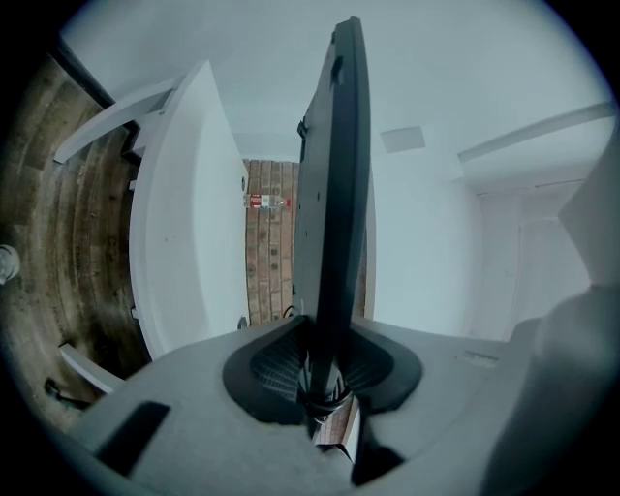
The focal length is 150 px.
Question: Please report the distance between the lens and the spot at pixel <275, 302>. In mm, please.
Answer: approx. 781 millimeters

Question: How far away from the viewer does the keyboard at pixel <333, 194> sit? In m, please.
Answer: approx. 0.065 meters

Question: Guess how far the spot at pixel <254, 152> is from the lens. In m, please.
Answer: approx. 0.701 meters

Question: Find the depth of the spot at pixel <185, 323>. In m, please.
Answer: approx. 0.202 meters

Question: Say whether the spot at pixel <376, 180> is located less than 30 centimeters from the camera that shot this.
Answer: nope

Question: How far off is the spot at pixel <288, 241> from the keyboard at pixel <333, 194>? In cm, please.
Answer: approx. 75.3 centimeters

